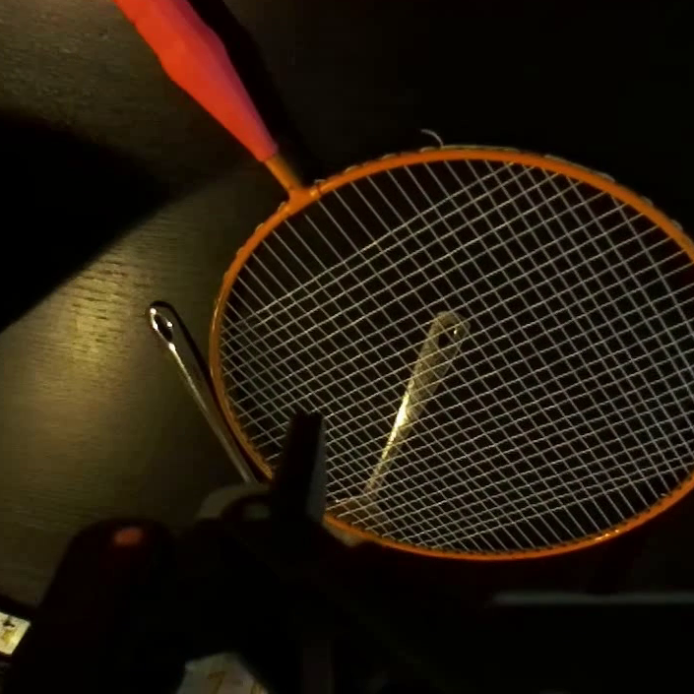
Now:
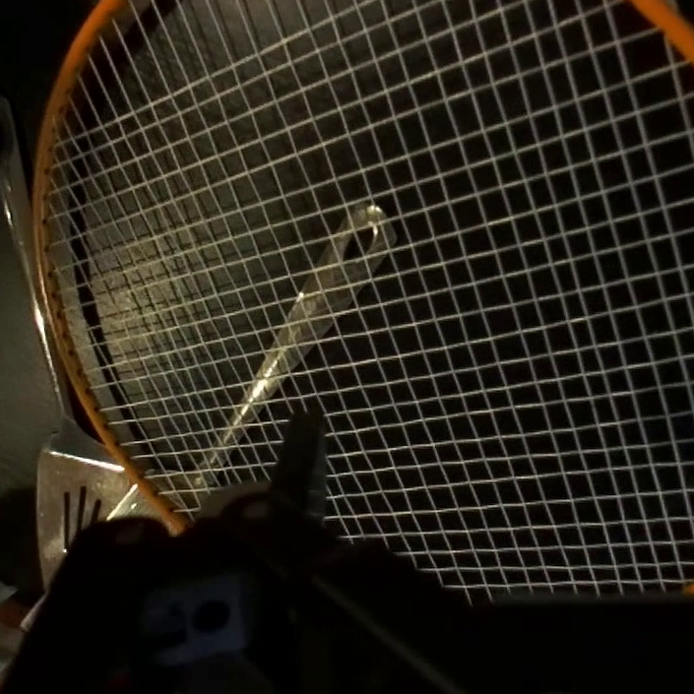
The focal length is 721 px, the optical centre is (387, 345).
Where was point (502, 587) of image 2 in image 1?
[589, 503]
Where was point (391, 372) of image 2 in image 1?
[488, 403]
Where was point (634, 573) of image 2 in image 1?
[669, 471]
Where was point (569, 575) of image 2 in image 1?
[629, 484]
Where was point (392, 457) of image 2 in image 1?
[499, 450]
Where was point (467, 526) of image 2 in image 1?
[558, 475]
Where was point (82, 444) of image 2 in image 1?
hidden
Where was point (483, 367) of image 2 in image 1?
[548, 386]
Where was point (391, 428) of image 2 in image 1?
[495, 434]
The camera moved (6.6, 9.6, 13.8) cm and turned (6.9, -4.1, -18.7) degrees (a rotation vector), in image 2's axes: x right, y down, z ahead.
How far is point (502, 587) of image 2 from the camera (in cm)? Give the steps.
In image 1: (589, 503)
Lens distortion: small
With the camera's turn undone = (589, 503) rotated by (-6.9, 4.1, 18.7) degrees = (574, 669)
Disparity in y = 669 − 587 = 82 px
Pixels from centre = 669 − 345 = 324 px
Depth = (focal length × move down − pixels from centre × move ahead) ÷ disparity = (721 × 9.6 − 324 × 13.8) ÷ 82 = (6921.6 − 4471.2) ÷ 82 = 2450.4 ÷ 82 = 29.9 cm
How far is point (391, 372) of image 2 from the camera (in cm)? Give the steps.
In image 1: (488, 403)
Lens distortion: small
With the camera's turn undone = (488, 403) rotated by (-6.9, 4.1, 18.7) degrees = (504, 530)
Disparity in y = 530 − 372 = 158 px
Pixels from centre = 530 − 345 = 185 px
Depth = (focal length × move down − pixels from centre × move ahead) ÷ disparity = (721 × 9.6 − 185 × 13.8) ÷ 158 = (6921.6 − 2553) ÷ 158 = 4368.6 ÷ 158 = 27.6 cm
